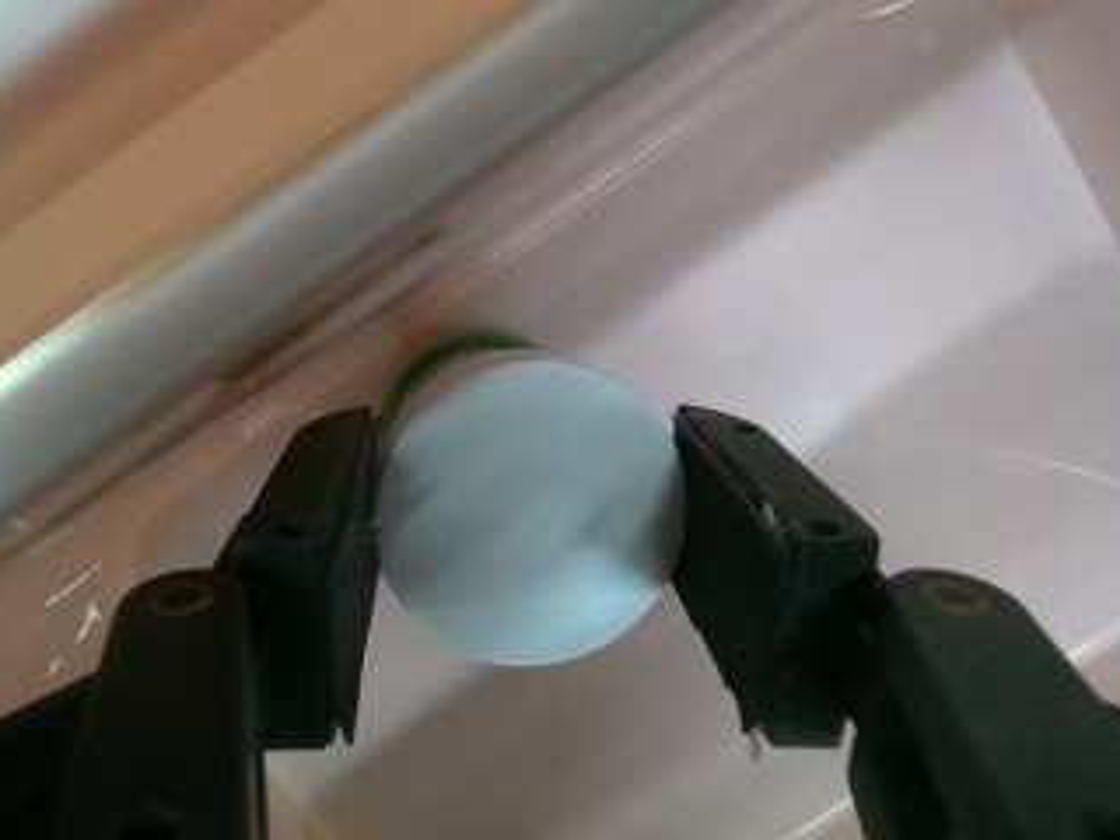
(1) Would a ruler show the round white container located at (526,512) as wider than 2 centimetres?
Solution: yes
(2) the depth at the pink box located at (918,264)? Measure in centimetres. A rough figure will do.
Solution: approx. 15 centimetres
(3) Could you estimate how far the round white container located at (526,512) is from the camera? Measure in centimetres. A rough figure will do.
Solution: approx. 9 centimetres
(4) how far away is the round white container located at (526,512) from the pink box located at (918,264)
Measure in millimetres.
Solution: approx. 110 millimetres
